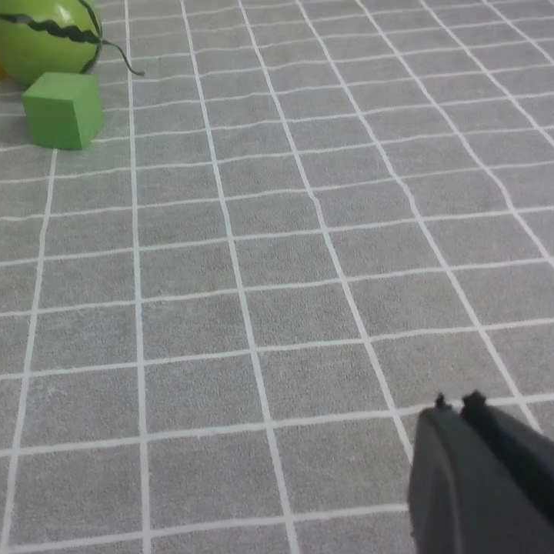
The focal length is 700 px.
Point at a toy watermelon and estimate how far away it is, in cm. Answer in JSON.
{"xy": [43, 31], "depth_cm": 45.7}
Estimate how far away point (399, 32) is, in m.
0.54
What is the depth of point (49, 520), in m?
0.25
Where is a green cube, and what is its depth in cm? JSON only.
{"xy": [61, 98], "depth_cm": 41.7}
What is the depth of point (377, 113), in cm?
45.1
